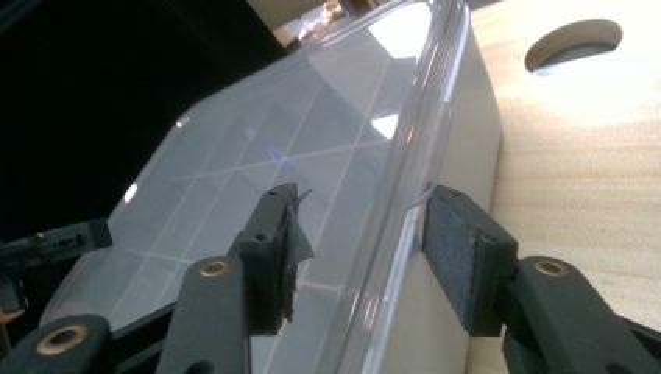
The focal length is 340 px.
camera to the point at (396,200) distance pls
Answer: I'd say 10.0 cm.
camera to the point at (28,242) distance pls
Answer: I'd say 24.5 cm.
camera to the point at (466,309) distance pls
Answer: I'd say 7.8 cm.
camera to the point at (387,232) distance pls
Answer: I'd say 9.5 cm.
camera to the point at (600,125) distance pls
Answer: I'd say 17.5 cm.
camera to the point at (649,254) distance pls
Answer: I'd say 13.6 cm.
